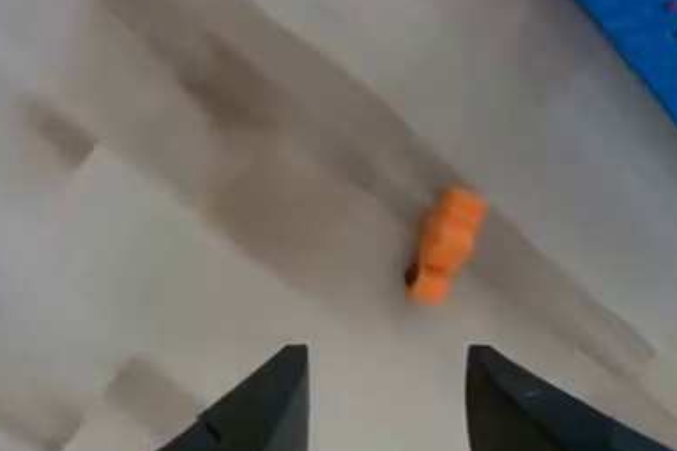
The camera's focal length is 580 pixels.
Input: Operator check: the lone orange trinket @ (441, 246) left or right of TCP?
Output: Right.
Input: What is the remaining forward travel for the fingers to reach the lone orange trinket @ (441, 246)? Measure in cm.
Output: 5.9 centimetres.
